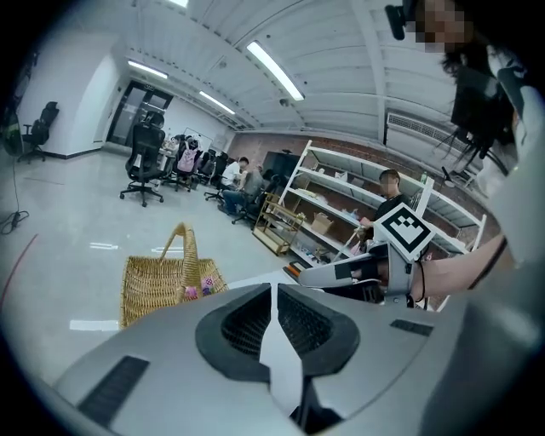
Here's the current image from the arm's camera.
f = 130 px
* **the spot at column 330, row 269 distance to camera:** 15.5 cm
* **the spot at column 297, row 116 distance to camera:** 259.8 cm
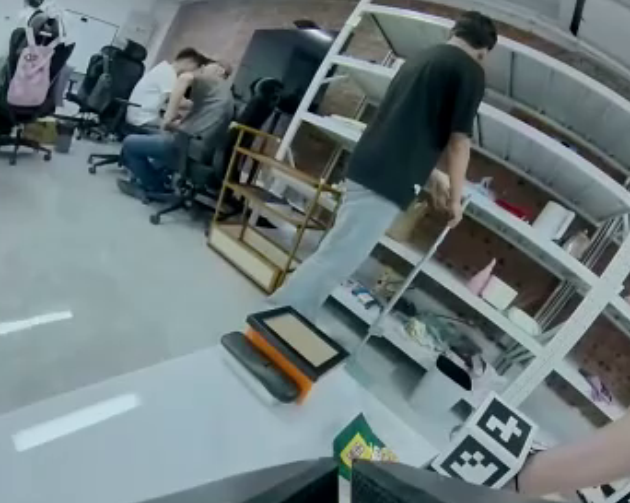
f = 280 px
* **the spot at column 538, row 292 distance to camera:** 149.5 cm
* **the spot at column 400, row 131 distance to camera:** 92.4 cm
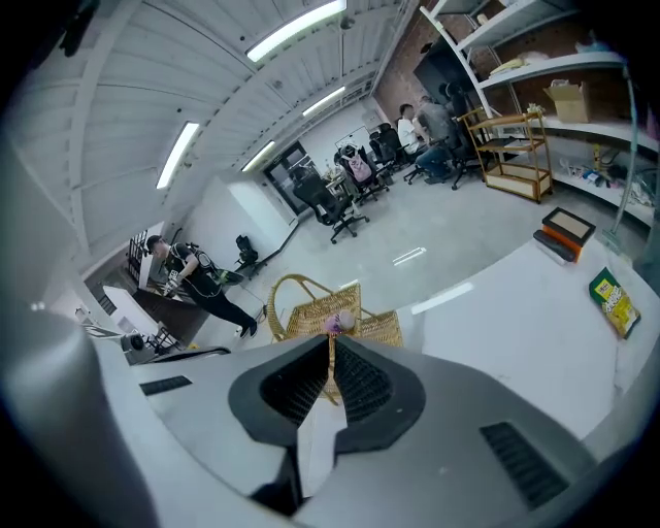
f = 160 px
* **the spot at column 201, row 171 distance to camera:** 264.2 cm
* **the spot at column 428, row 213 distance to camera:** 151.5 cm
